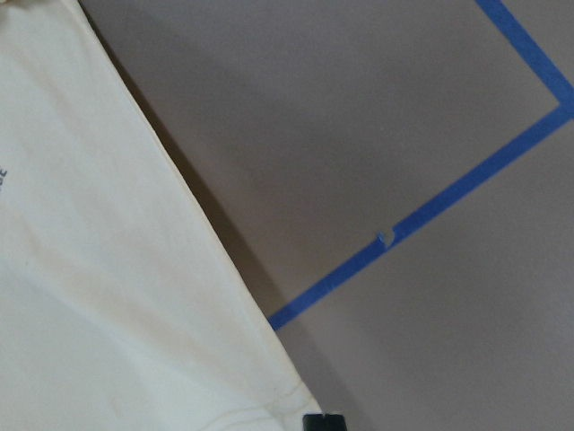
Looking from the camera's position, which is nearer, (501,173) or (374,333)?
(501,173)

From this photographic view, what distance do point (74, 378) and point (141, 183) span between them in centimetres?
14.2

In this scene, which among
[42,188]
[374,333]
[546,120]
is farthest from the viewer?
[42,188]

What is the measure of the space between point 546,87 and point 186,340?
0.813 feet

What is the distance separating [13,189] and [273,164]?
0.609 ft

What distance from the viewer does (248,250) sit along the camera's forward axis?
27.3cm

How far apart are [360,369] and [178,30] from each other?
0.813ft

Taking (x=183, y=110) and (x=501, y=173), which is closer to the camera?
(x=501, y=173)

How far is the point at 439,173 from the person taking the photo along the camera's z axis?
0.242m

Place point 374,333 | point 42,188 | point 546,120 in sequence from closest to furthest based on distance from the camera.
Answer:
point 546,120 → point 374,333 → point 42,188

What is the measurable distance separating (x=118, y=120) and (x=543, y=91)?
0.256m

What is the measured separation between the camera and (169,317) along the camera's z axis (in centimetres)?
25.0

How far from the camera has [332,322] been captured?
0.263m

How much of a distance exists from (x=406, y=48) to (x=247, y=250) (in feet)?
0.517

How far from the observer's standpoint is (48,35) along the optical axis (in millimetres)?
281

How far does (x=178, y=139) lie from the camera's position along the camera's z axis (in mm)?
276

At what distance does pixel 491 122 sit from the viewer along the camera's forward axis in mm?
234

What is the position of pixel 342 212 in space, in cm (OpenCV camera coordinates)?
(3.3, -0.1, 25.7)

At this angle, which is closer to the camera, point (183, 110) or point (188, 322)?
point (188, 322)

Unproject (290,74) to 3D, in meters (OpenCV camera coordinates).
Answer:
(0.001, -0.086, 0.257)

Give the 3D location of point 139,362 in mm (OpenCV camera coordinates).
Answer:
(-94, 93, 261)

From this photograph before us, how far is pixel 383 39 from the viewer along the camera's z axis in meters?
0.244

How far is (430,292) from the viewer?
0.815ft
